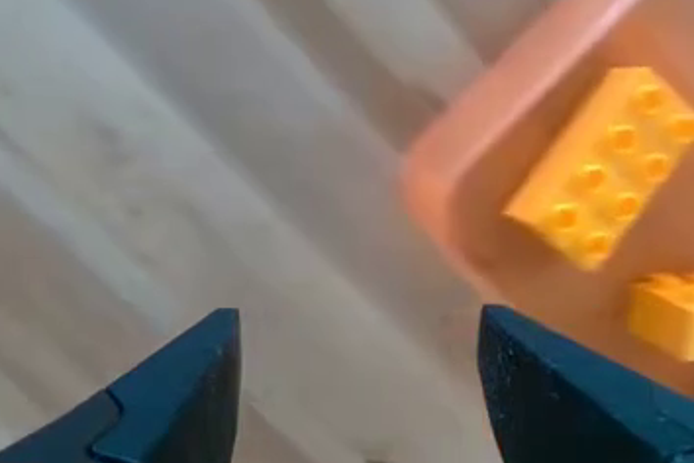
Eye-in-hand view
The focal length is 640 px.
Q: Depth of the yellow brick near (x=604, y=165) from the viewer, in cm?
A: 21.0 cm
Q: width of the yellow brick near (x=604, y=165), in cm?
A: 3.6 cm
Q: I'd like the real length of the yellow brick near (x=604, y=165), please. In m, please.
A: 0.064 m
